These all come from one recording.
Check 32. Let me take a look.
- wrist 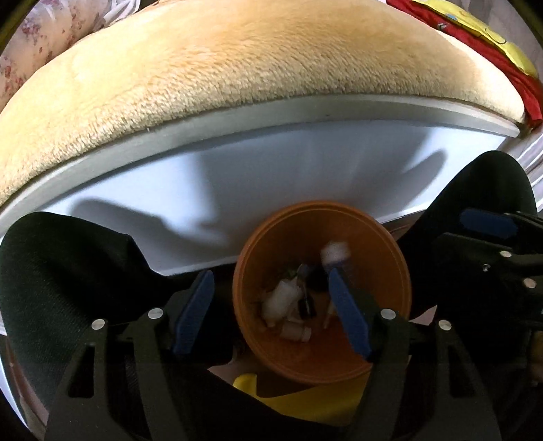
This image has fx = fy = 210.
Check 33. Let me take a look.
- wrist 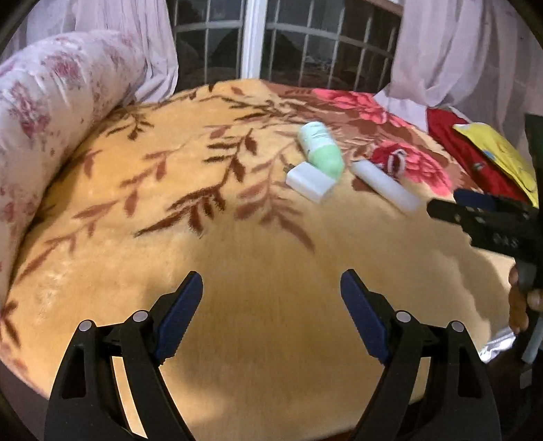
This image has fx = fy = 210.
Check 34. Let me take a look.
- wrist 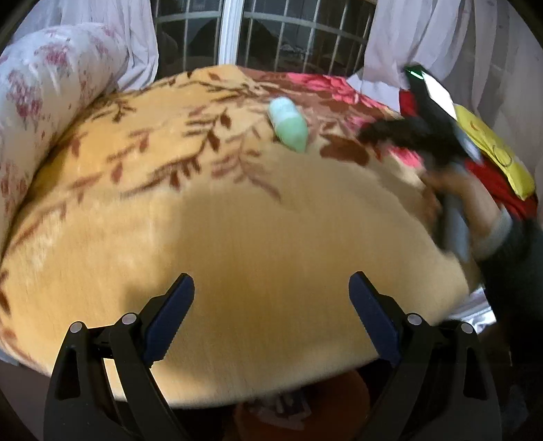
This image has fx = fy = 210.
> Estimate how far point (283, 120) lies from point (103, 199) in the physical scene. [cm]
25.2 cm
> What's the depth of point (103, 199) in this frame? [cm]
16.8 cm
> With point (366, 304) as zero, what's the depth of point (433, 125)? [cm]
5.6 cm
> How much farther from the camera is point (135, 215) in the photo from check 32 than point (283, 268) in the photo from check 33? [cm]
4.9 cm
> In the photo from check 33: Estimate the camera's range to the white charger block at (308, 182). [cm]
24.5 cm
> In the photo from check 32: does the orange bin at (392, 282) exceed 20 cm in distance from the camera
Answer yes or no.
yes
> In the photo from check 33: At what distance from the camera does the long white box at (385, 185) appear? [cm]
27.0 cm
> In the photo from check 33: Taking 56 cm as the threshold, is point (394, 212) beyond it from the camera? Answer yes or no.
no
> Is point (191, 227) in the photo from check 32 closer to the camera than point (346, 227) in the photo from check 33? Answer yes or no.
no
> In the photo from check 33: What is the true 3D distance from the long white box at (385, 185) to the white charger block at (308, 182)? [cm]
12.2 cm
